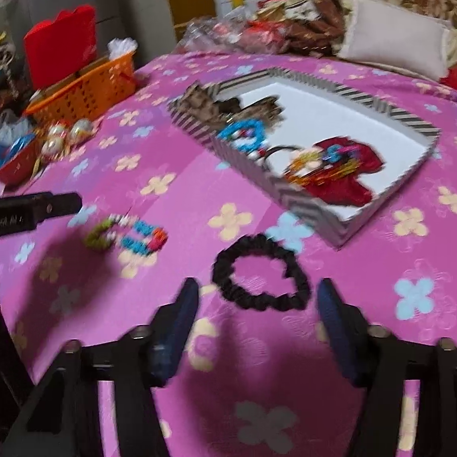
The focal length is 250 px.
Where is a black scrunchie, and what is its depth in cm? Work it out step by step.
Position in the image: (259, 246)
Edges: (212, 271), (304, 273)
Apparent size = √((304 − 212)² + (273 − 271)²) = 92 px
Actual size ≈ 6.5 cm
Depth = focal length × actual size / apparent size = 250 × 6.5 / 92 = 17.7 cm
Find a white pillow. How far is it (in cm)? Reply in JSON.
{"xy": [384, 32], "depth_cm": 59.9}
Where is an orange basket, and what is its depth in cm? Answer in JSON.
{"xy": [85, 97], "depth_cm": 42.8}
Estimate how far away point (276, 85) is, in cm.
42.3
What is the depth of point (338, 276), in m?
0.173
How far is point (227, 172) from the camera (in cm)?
26.5
